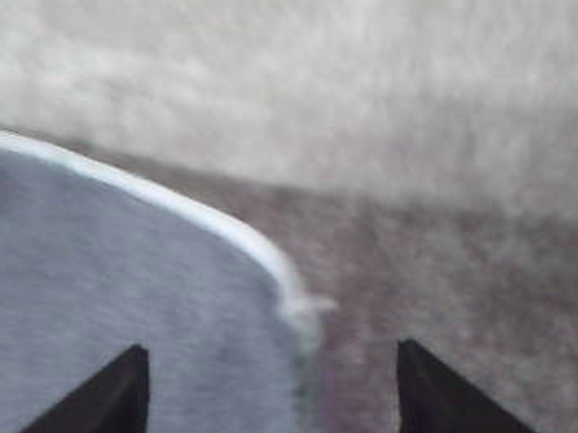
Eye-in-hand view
point [68, 311] camera distance (inches): 8.1
shallower of point [0, 99] and point [493, 343]: point [493, 343]
est. distance point [522, 427] to point [68, 311] (inches): 5.6
deeper object, point [32, 339] vs point [440, 7]: point [32, 339]
closest between point [410, 339] and point [522, 427]: point [522, 427]
